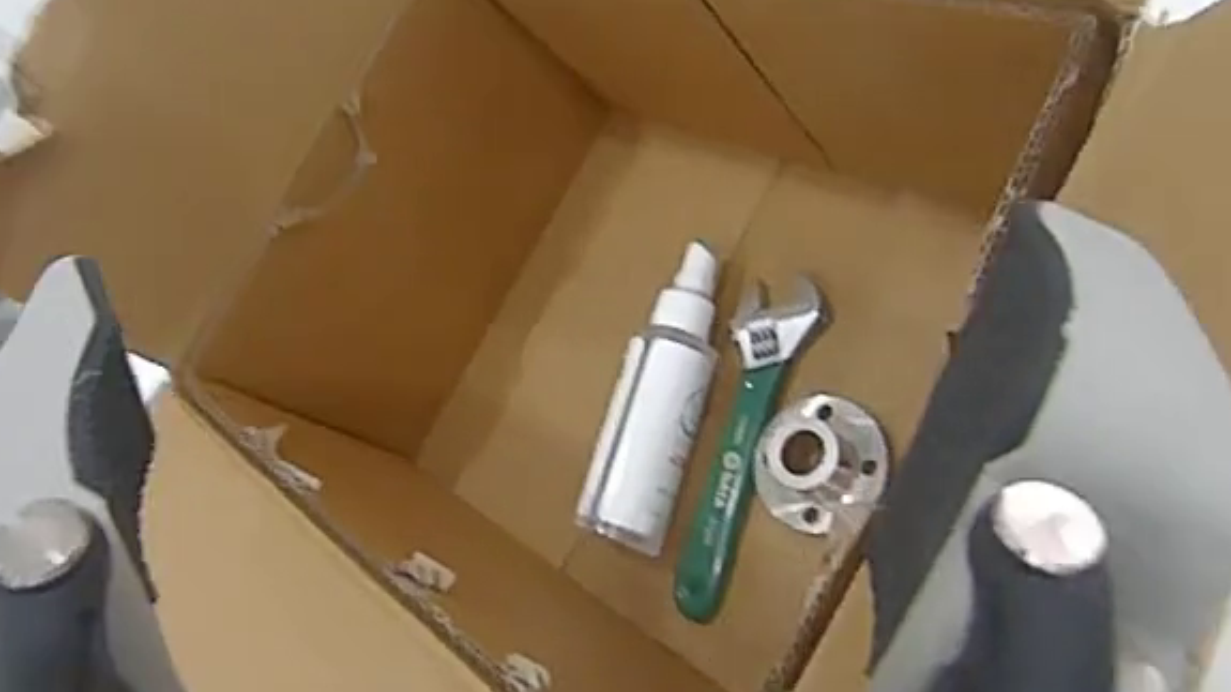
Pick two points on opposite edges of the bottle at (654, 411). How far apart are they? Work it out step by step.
True size ≈ 13.6 cm
Opposite edges: (615, 540), (706, 245)
Size in the image = √((706 - 615)² + (540 - 245)²) = 309 px
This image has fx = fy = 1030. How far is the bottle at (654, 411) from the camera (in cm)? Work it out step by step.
Depth = focal length × true size / size in the image = 1030 × 13.6 / 309 = 45.3 cm
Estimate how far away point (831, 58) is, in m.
0.359
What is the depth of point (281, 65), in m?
0.435
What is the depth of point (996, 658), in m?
0.071
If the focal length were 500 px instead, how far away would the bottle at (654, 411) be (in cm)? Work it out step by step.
Depth = focal length × true size / size in the image = 500 × 13.6 / 309 = 22.0 cm
